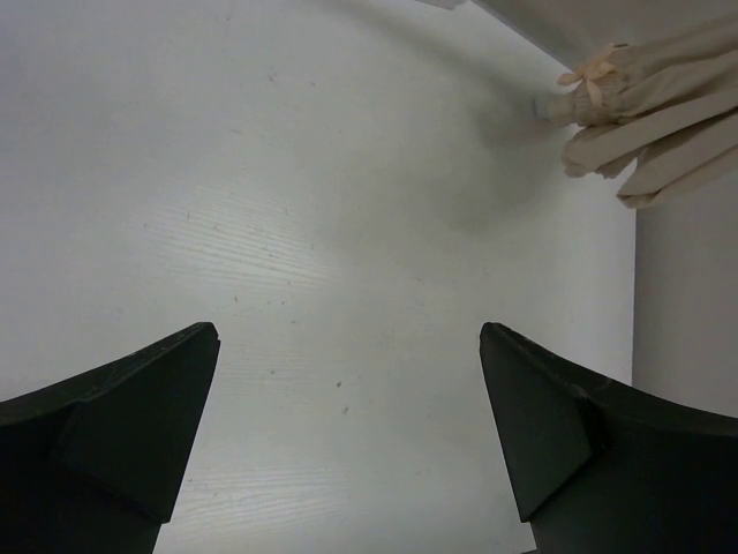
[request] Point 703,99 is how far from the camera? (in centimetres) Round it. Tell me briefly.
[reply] Point 703,99 is at a depth of 40 centimetres.
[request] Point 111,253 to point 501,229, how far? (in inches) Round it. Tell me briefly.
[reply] distance from point 111,253 to point 501,229 is roughly 17 inches
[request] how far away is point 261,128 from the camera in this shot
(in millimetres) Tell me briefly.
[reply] Measured from the camera, point 261,128 is 411 millimetres away.
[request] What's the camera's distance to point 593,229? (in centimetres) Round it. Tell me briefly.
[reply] The camera sees point 593,229 at a depth of 71 centimetres.
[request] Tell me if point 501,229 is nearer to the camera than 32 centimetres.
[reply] No
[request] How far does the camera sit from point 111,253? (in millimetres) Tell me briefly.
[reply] In camera coordinates, point 111,253 has a depth of 339 millimetres.
